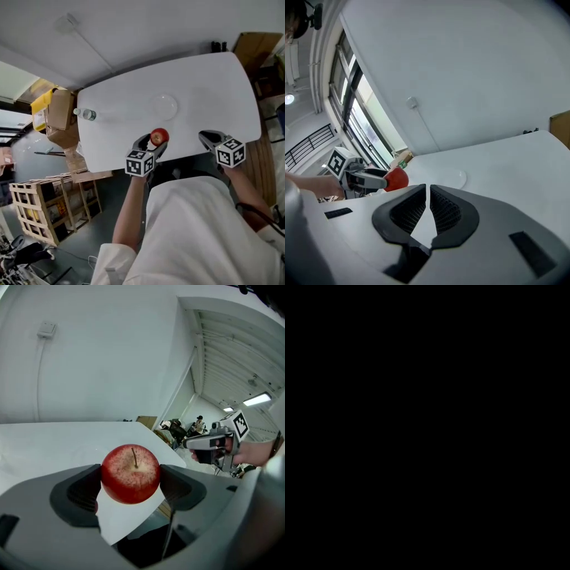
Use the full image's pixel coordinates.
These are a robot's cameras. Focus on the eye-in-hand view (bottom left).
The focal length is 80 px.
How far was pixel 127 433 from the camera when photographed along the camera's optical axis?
59.7 cm

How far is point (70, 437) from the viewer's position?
327 millimetres

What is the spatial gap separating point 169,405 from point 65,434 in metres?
1.733

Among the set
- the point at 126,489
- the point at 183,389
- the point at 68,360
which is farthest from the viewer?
the point at 183,389

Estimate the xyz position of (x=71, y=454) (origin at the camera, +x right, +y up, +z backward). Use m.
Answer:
(-0.293, -0.116, -0.267)

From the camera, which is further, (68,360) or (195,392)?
(195,392)

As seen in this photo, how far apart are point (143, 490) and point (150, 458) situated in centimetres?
3.5

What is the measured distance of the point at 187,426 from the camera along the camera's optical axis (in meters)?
5.035

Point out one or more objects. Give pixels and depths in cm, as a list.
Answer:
- apple (131, 473): 7.5 cm

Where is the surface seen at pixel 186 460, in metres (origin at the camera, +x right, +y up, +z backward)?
(1.518, -1.096, -2.631)

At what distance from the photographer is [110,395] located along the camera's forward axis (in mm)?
630

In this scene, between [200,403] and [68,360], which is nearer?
[68,360]

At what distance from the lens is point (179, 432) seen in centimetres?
206.9

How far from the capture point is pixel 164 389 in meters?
1.215

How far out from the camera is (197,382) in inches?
115.52

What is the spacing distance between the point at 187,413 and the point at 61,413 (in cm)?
569.5

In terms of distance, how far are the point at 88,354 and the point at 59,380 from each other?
225 mm

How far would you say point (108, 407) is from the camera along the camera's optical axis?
685 mm
